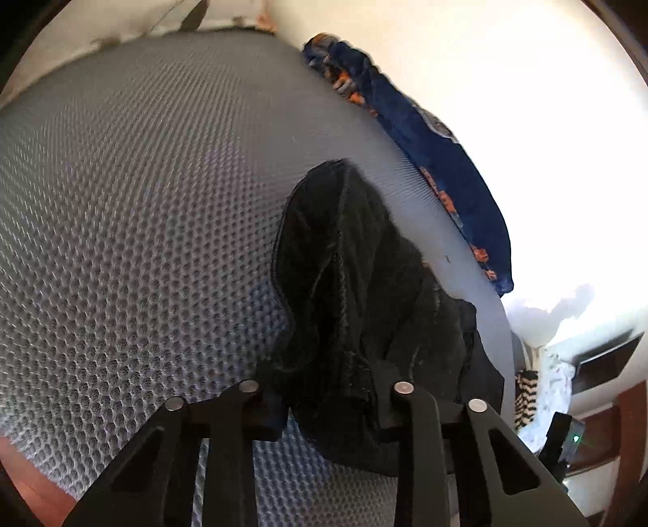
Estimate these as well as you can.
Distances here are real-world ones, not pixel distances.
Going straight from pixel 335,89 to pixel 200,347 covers 443 mm.
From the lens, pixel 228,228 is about 138 mm away.
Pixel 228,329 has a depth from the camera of 118 mm.
